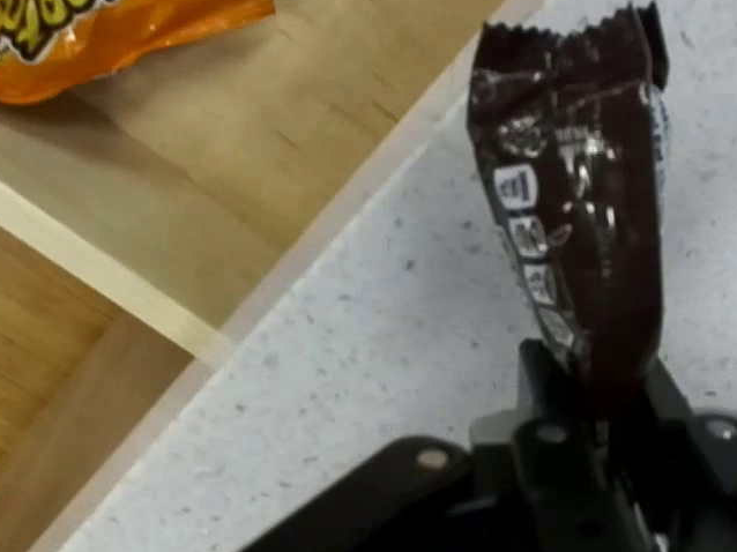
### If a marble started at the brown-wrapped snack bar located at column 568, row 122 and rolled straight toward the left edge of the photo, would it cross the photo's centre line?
yes

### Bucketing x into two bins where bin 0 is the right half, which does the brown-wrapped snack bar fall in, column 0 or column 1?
column 0

